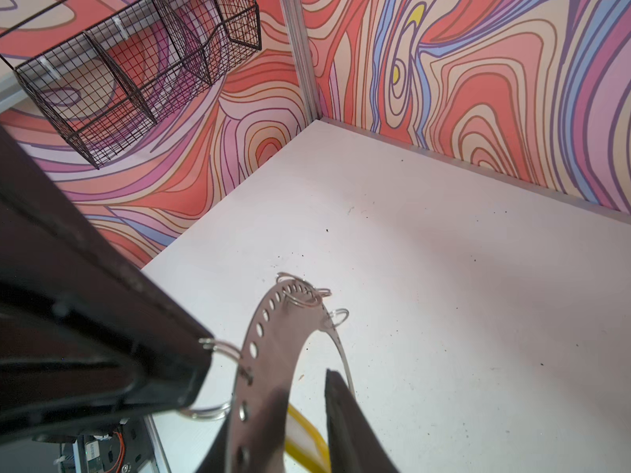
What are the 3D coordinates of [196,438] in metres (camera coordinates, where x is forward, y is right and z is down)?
(0.377, -0.177, 0.282)

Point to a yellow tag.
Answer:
(305, 436)

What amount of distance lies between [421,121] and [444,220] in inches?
9.34

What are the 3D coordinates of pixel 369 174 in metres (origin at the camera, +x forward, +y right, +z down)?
(0.622, 0.119, -0.132)

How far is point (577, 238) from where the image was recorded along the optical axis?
445mm

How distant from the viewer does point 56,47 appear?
1.216 ft

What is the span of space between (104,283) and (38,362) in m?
0.03

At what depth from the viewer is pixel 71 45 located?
0.38 m

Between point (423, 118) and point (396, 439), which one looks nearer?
point (396, 439)

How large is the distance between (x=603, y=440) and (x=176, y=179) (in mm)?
795

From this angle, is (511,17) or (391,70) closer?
(511,17)

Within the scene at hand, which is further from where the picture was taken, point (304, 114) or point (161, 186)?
point (304, 114)

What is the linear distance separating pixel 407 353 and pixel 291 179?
45.1cm

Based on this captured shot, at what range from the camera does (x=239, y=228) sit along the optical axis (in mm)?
612

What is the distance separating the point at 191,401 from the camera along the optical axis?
62 millimetres

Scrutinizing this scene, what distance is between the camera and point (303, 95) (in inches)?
31.09

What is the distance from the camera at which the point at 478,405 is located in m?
0.35

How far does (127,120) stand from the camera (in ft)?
1.62
